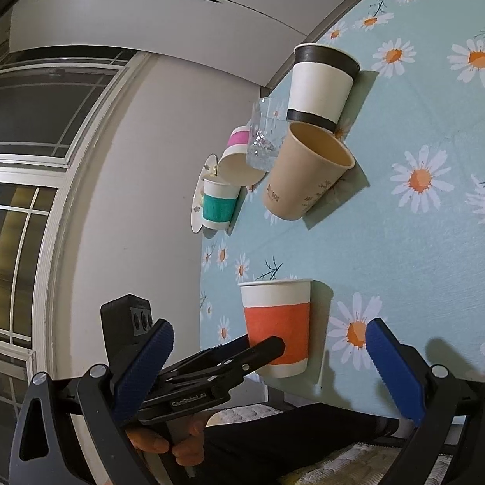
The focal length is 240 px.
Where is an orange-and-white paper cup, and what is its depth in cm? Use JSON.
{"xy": [275, 306], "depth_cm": 19.9}
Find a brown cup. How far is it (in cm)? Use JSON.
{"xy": [312, 158], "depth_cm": 18.0}
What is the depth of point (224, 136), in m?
1.118
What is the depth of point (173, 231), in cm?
86.4
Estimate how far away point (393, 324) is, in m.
0.156
